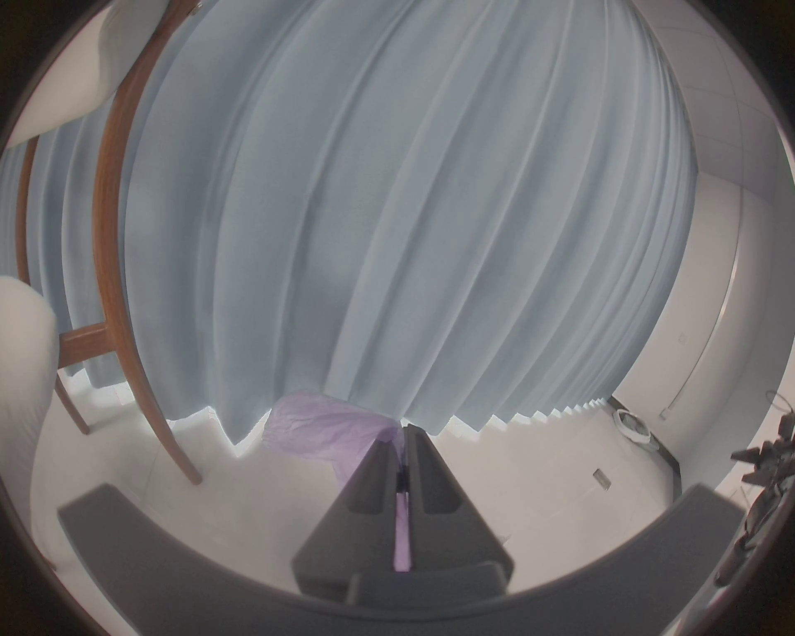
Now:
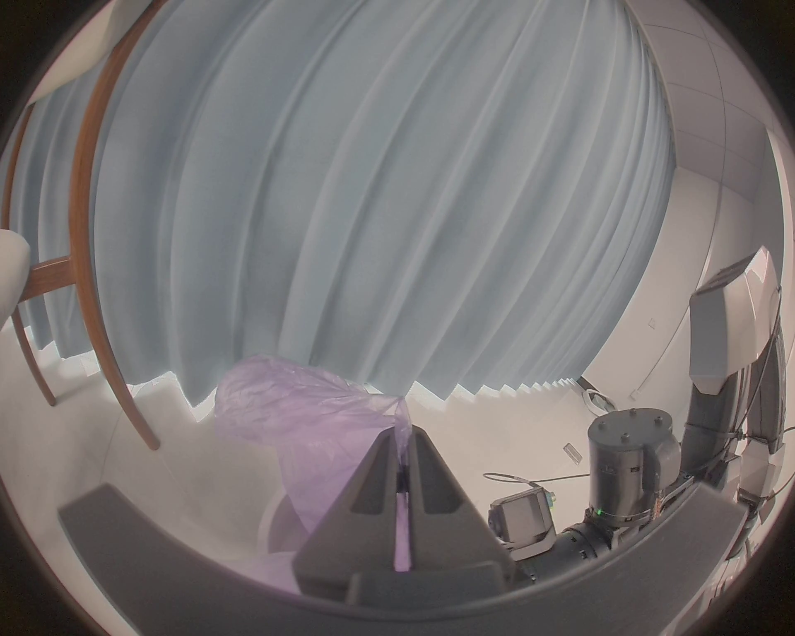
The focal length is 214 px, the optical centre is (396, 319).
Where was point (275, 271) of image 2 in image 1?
[320, 322]
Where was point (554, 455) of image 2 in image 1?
[583, 481]
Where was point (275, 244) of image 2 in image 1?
[320, 295]
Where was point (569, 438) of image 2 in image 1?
[599, 463]
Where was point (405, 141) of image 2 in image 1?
[448, 182]
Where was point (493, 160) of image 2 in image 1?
[534, 196]
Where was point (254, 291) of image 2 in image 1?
[297, 338]
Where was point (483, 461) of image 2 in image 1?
[515, 492]
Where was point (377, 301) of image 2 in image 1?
[420, 346]
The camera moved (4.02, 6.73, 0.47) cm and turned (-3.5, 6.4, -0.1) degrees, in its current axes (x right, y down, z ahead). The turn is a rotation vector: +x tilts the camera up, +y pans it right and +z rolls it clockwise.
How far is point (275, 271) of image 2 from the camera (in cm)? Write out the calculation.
In image 1: (320, 322)
Lens distortion: too large to triangulate
Estimated depth ≈ 33.8 cm
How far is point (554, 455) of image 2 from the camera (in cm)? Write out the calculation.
In image 1: (583, 481)
Lens distortion: too large to triangulate
Estimated depth ≈ 72.3 cm
